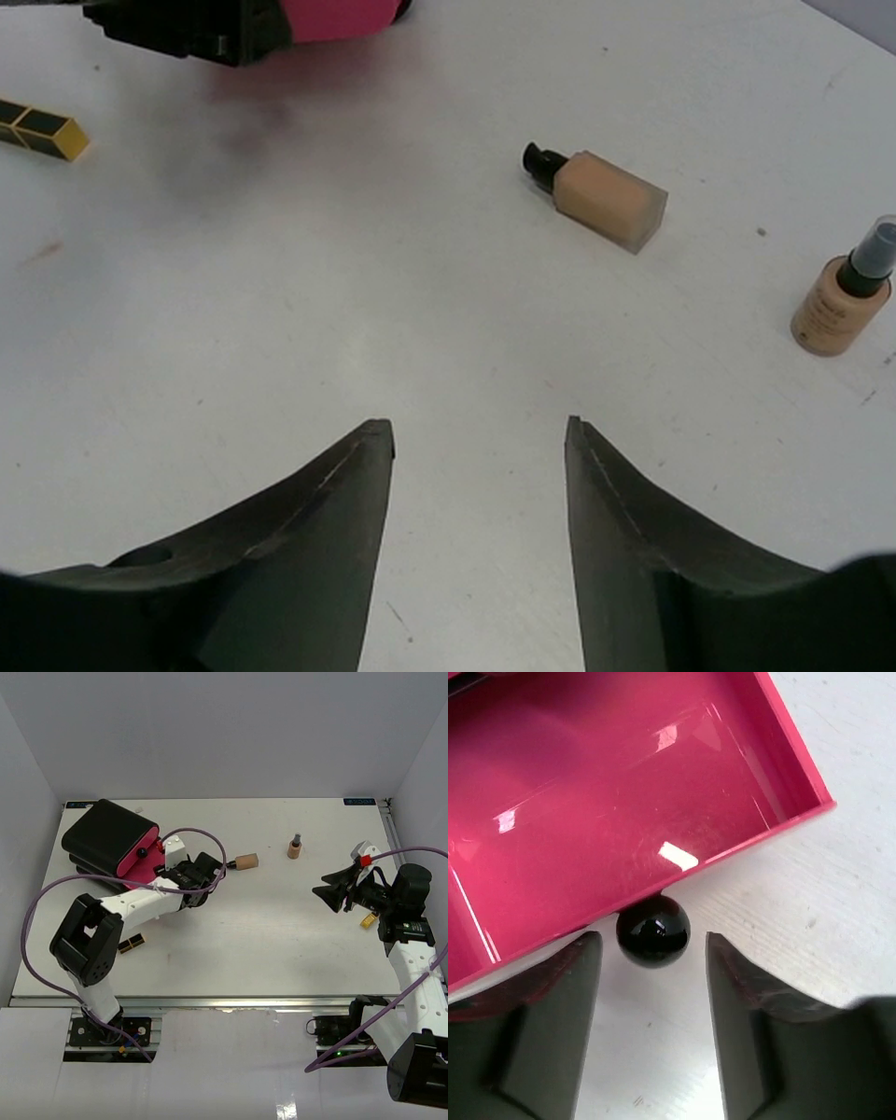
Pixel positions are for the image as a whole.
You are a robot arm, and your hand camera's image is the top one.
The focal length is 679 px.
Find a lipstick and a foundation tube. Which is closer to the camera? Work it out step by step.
Lipstick: pixel (30, 127), depth ≈ 47.8 cm
Foundation tube: pixel (601, 198), depth ≈ 42.6 cm
Compare the depths: 42.6 < 47.8
Closer to the camera: foundation tube
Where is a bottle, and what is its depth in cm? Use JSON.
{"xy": [850, 291], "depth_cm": 35.7}
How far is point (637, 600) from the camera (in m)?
0.074
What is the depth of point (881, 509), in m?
0.354
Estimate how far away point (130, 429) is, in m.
0.386
